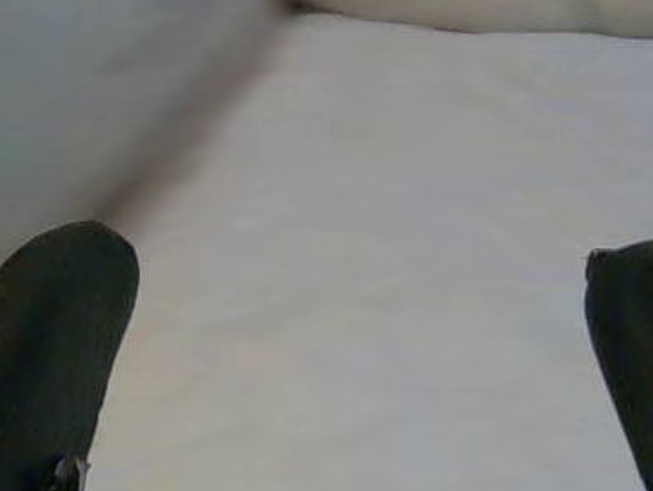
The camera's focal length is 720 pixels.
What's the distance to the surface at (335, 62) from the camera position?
That's 88.6cm.
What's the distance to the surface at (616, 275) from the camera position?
That's 9.2cm.
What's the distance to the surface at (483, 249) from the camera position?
That's 59.0cm.
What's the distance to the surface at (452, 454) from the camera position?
That's 41.6cm.
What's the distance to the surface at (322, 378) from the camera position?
That's 45.8cm.
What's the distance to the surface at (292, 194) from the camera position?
That's 64.2cm.
